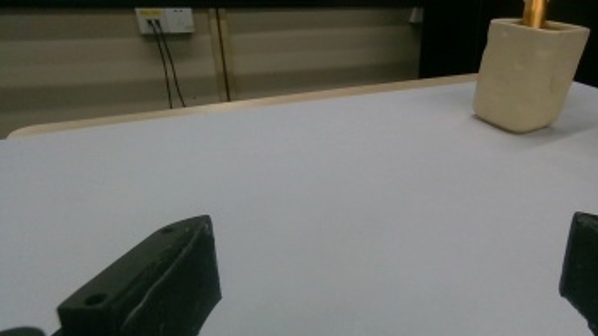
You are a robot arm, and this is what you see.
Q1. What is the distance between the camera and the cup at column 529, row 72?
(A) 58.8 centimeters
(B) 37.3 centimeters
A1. B

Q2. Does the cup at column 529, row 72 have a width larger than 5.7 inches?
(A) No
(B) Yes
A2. A

